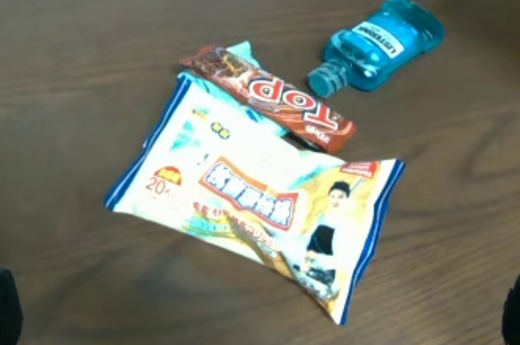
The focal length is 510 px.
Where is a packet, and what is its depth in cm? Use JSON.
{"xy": [260, 88], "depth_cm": 48.5}
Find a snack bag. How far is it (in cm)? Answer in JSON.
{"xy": [274, 201], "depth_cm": 42.1}
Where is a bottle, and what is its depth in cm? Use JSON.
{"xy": [399, 33], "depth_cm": 55.6}
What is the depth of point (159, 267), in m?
0.41
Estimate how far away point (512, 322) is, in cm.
9.3
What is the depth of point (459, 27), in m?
0.62
